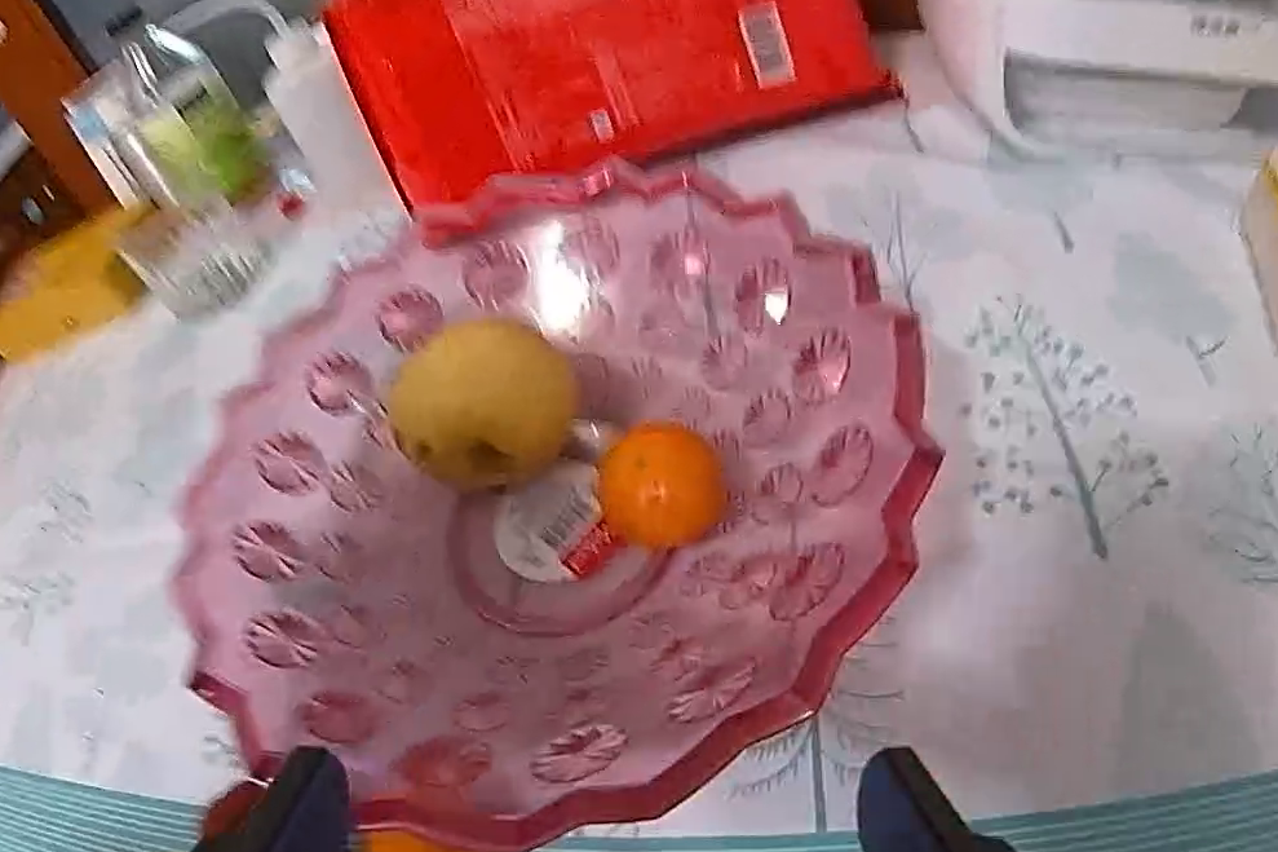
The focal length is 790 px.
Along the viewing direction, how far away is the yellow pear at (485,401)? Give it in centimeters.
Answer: about 27.7 centimeters
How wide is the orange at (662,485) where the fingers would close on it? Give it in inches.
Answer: about 1.8 inches
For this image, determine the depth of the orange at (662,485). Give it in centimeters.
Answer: about 26.7 centimeters
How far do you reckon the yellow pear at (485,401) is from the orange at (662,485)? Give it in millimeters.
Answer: about 70 millimeters
